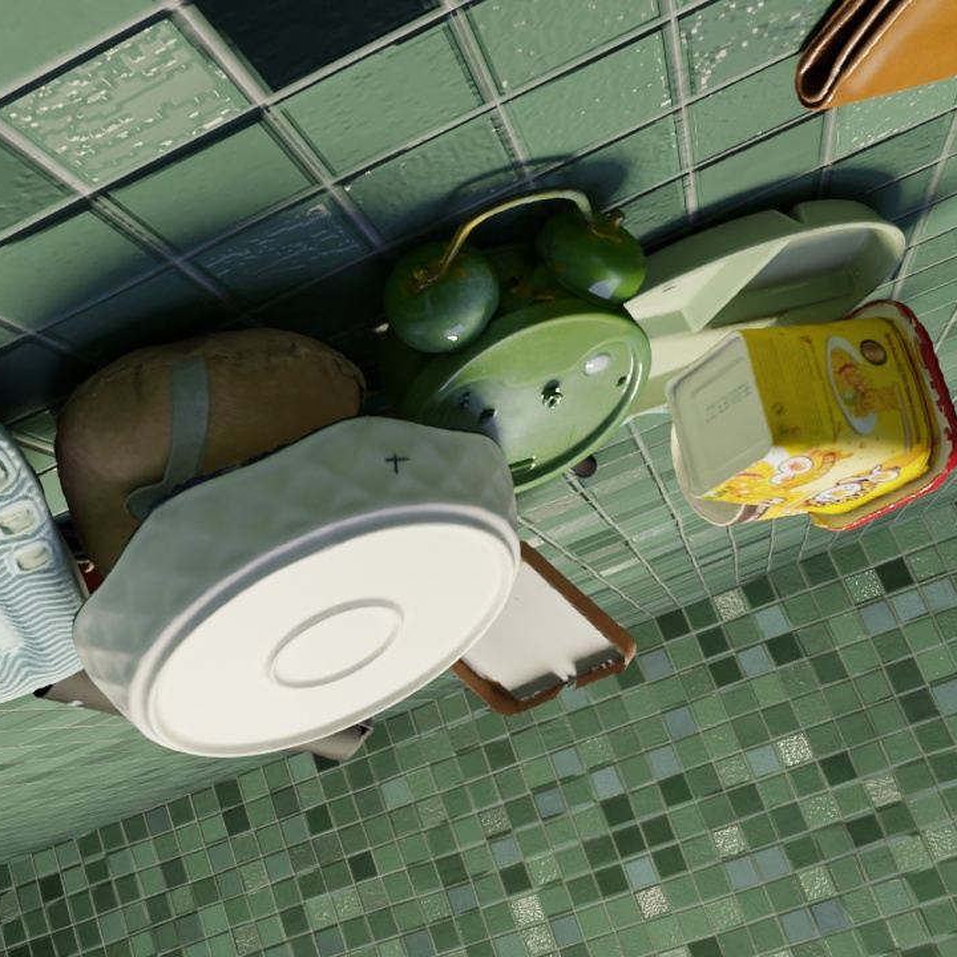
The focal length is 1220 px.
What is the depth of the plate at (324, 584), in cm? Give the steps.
Opposite edges: (85, 672), (513, 480)
True size ≈ 20.3 cm
Size in the image = √((513 − 85)² + (672 − 480)²) = 469 px
Depth = focal length × true size ÷ size in the image = 1220 × 20.3 ÷ 469 = 52.8 cm
